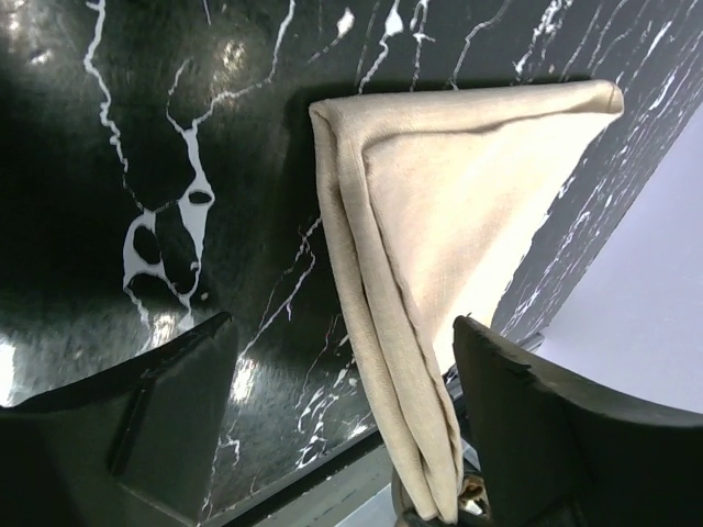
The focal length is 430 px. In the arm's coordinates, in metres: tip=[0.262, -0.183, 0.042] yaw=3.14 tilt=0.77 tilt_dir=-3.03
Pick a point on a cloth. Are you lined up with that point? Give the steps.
Cloth: at (441, 181)
Where the gripper would land if lowered straight down: (286, 270)
Error right in the picture ≈ 0.073 m
Error up in the picture ≈ 0.016 m
Picture right, in the arm's axes = (cos(yaw), sin(yaw)) = (cos(3.14), sin(3.14)) = (-1.000, 0.002)
Picture up, in the arm's axes = (-sin(yaw), cos(yaw)) = (-0.002, -1.000)
Move = error right · picture right + error up · picture up = 0.073 · (-1.000, 0.002) + 0.016 · (-0.002, -1.000) = (-0.073, -0.016) m
Goal = tip + move = (0.262, -0.183) + (-0.073, -0.016) = (0.189, -0.199) m
Distance to move = √((-0.073)² + (-0.016)²) = 0.075 m
Lined up (within 0.02 m)? 0.075 ≥ 0.02, so no
